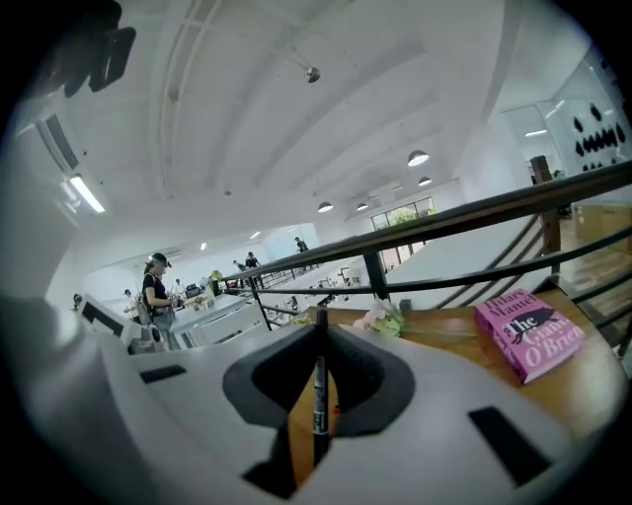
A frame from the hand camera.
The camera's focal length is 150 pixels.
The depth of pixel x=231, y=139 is 2.31 meters.
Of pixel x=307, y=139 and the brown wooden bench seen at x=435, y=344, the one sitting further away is pixel x=307, y=139.
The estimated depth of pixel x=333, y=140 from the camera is 3.25 meters.
